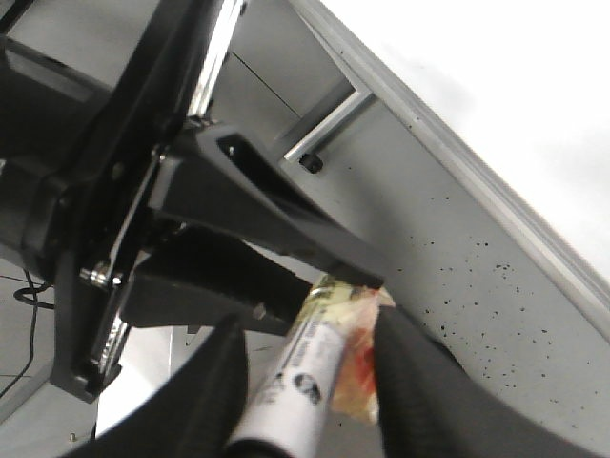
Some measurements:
Query: Could you estimate how far the spot at pixel 46,156 is from the camera? Roughly is fine.
Result: 13 cm
Query: Is the spot at pixel 510,128 less than 50 cm away from where the picture was taken?
Result: Yes
Query: The spot at pixel 465,168 is how far from the camera? Roughly is fine.
Result: 25 cm
Query: Camera-to-spot at pixel 182,171 range? Roughly is fine.
Result: 13 cm
Query: What's the distance from my viewpoint to the spot at pixel 293,408? Roughly is fine.
Result: 9 cm
